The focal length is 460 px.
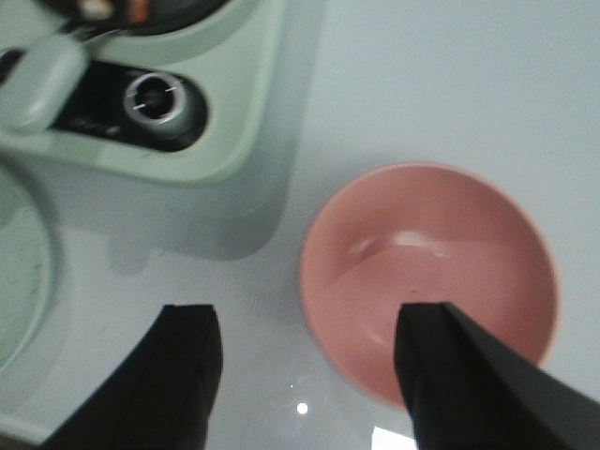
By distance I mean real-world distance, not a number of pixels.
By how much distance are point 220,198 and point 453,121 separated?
171 mm

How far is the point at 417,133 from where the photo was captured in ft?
1.06

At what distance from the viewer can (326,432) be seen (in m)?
0.29

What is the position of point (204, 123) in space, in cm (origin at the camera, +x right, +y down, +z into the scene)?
(-5.4, -5.3, 27.2)

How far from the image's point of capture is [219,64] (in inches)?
11.02

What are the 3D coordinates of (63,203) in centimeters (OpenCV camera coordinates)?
(-16.8, -0.7, 33.4)

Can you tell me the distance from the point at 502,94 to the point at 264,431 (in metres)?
0.28

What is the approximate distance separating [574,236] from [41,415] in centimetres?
36.5

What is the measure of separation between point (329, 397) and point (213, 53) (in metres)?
0.23

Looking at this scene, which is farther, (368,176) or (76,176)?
(76,176)

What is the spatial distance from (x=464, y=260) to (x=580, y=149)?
115 mm

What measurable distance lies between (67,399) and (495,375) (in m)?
0.31

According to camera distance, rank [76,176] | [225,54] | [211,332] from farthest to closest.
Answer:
[76,176] → [225,54] → [211,332]

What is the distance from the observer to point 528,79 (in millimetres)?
326

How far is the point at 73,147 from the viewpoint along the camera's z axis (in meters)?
0.28

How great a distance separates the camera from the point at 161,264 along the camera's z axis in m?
0.32

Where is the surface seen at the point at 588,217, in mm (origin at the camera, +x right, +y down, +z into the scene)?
(188, 2, 301)

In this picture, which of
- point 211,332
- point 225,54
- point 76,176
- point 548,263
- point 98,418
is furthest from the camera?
point 76,176

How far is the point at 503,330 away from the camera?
25.8 cm

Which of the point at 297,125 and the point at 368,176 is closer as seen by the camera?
the point at 368,176

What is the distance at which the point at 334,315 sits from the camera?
278 mm

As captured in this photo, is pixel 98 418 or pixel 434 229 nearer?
pixel 98 418

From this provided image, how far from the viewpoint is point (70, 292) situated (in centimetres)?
32.0
